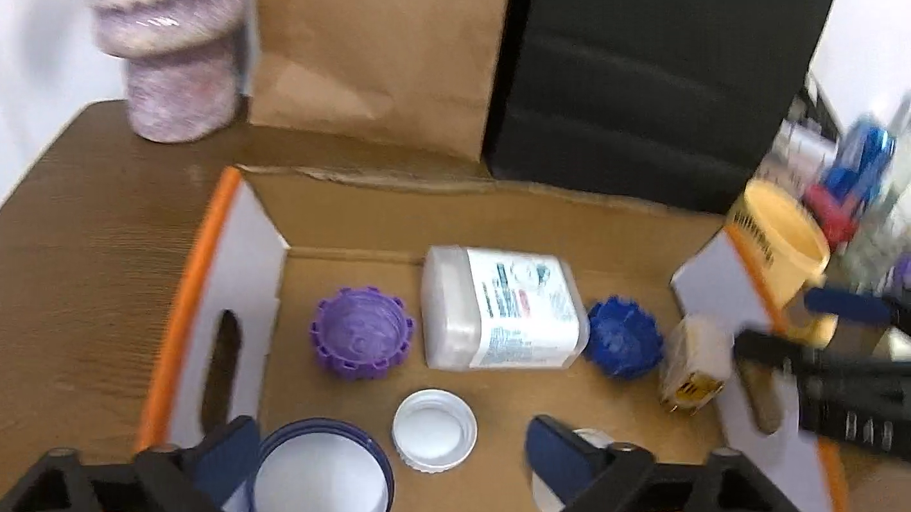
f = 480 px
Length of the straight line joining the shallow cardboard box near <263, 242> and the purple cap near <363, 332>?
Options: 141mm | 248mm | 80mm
80mm
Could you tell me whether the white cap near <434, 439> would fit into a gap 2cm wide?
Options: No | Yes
No
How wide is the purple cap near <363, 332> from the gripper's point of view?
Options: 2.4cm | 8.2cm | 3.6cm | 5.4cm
5.4cm
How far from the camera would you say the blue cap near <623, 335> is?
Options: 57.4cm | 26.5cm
26.5cm
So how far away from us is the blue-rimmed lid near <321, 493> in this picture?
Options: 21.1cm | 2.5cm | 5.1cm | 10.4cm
21.1cm
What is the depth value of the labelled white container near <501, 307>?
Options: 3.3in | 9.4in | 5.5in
9.4in
